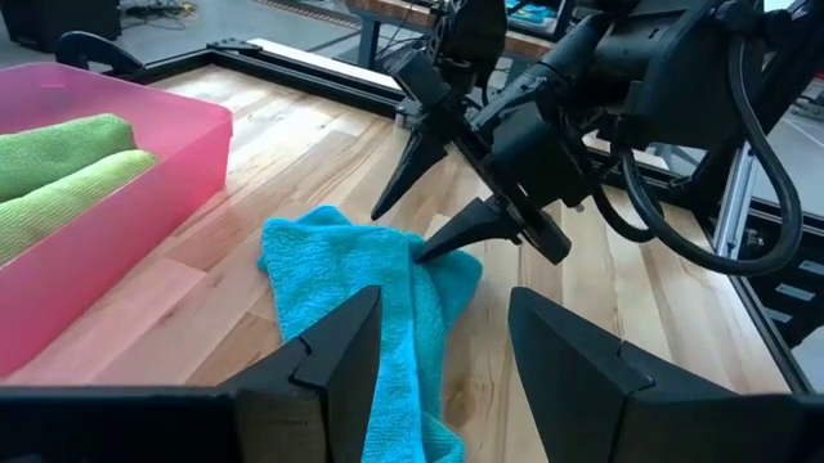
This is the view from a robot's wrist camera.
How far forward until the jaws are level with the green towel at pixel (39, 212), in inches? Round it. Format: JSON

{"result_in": 6}

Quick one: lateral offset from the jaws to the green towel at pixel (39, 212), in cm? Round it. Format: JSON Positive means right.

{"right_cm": -24}

